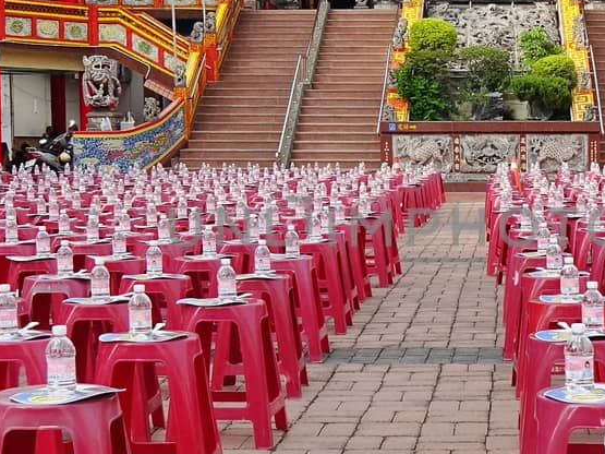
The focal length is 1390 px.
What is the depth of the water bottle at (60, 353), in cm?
466.8
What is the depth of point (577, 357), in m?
4.641
